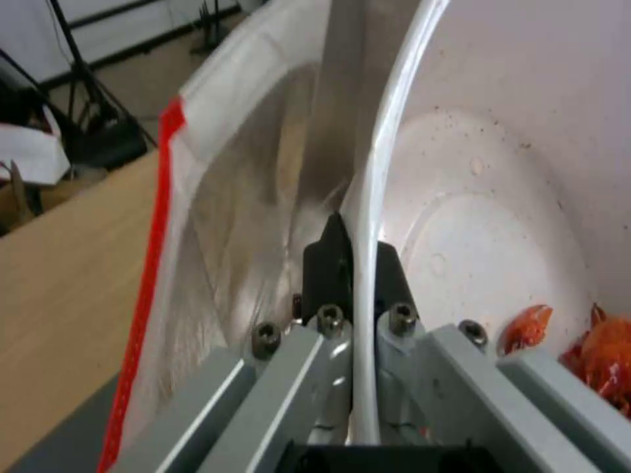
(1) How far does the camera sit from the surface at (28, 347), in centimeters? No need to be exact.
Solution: approx. 36 cm
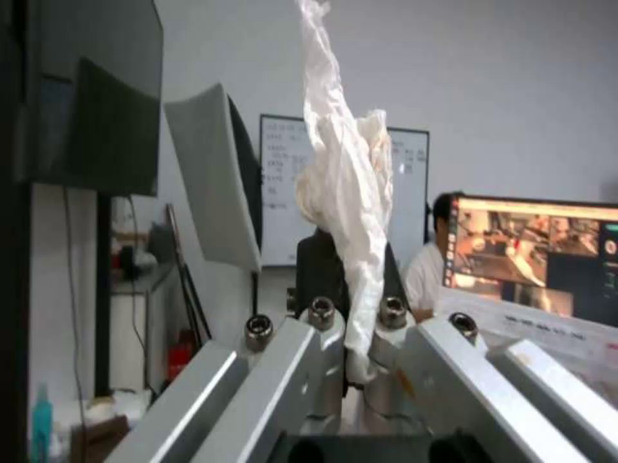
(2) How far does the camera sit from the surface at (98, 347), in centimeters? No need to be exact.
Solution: approx. 122 cm
